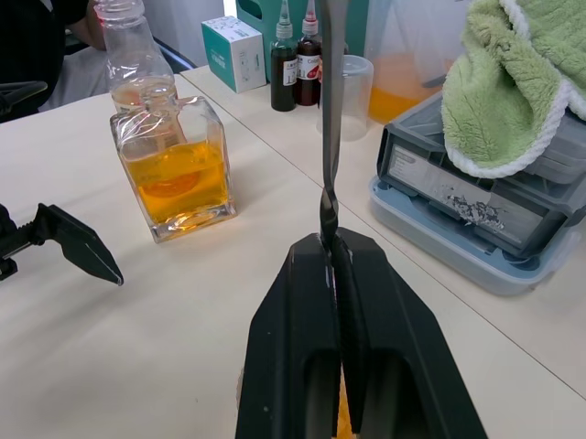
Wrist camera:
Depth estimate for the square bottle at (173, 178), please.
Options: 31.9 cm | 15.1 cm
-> 31.9 cm
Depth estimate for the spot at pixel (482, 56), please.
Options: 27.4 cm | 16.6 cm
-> 27.4 cm
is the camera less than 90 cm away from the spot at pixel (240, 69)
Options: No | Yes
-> Yes
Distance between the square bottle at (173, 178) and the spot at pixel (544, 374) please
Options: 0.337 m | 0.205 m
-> 0.337 m
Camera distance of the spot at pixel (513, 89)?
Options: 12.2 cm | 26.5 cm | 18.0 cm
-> 26.5 cm
